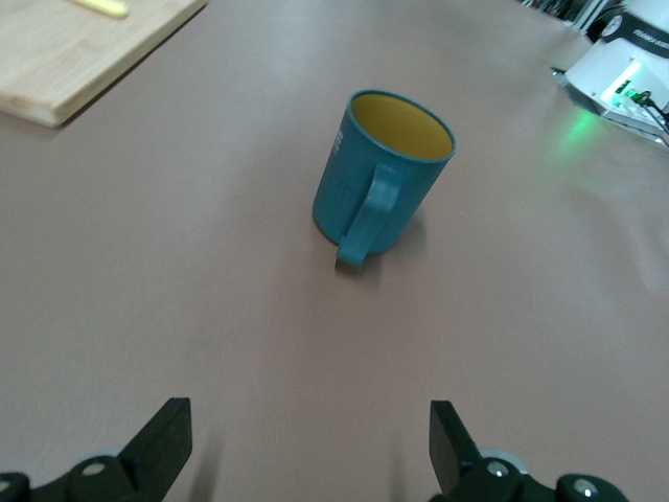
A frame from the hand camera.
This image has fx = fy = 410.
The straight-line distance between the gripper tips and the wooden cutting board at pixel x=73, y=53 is 356 millimetres.
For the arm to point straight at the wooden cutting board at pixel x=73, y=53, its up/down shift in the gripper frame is 215 millimetres up.
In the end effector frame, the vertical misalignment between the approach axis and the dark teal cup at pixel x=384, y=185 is 97 millimetres up.
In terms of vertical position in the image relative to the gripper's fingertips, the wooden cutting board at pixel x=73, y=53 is further up.
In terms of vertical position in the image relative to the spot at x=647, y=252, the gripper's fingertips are further down.
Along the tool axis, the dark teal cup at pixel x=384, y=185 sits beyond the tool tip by 94 millimetres.
